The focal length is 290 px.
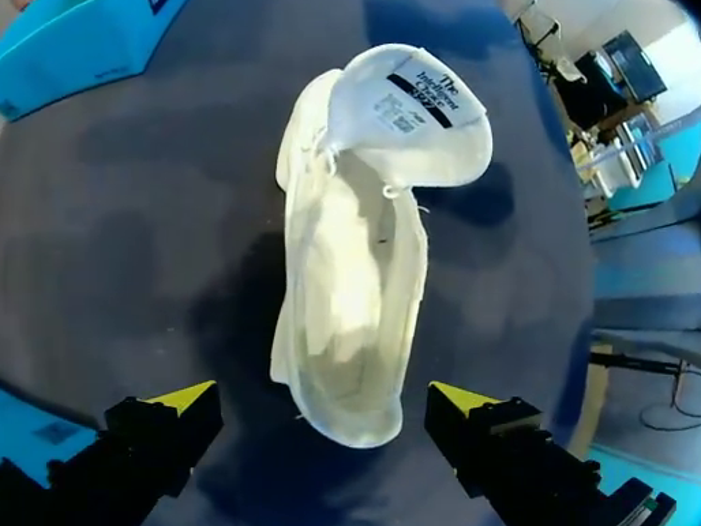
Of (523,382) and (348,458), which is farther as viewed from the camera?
(523,382)

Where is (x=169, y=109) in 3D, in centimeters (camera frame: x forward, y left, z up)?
(22.8, 18.4, 16.6)

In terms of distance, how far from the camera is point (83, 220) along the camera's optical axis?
194 millimetres

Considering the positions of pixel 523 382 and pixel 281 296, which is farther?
pixel 523 382

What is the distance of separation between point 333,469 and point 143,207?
304 mm

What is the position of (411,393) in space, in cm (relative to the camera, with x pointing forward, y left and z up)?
(24.6, -5.9, -12.0)

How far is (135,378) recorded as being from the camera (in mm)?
191

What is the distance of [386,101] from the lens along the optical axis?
116mm

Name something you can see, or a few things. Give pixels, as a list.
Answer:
- shoe [355,271]

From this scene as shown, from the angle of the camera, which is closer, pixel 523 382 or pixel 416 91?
pixel 416 91

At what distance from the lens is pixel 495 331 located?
27.5 cm

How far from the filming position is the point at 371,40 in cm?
29.7

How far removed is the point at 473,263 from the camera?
0.278 m

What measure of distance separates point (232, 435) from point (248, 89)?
1.115 ft

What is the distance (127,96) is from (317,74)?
0.741ft

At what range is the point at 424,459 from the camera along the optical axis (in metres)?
0.241

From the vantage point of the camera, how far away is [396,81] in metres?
0.103

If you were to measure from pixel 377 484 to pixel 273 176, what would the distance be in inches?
12.44
